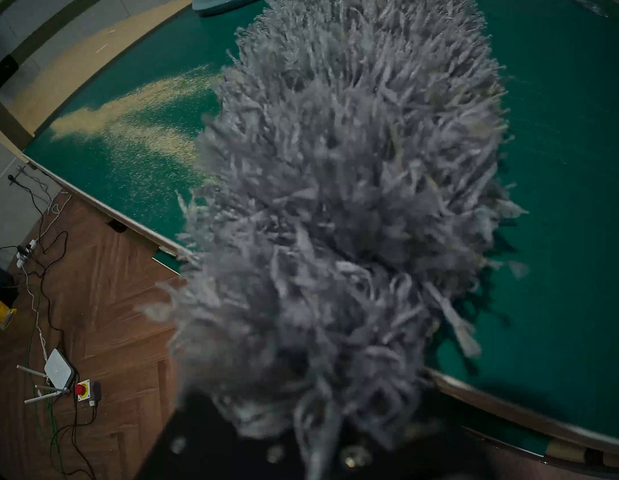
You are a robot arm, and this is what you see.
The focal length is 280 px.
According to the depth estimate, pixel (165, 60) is 29.7 cm from the camera.
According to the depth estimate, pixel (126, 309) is 109.3 cm from the camera.
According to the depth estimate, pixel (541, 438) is 7.7 cm from the camera.
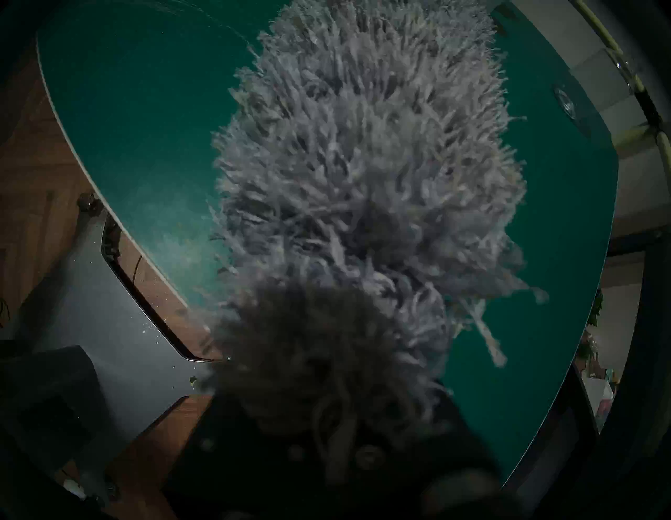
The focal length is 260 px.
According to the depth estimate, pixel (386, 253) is 7.8 cm from the camera.
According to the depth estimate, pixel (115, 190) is 9.9 cm from the camera.
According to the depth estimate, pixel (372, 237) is 7.9 cm from the camera.
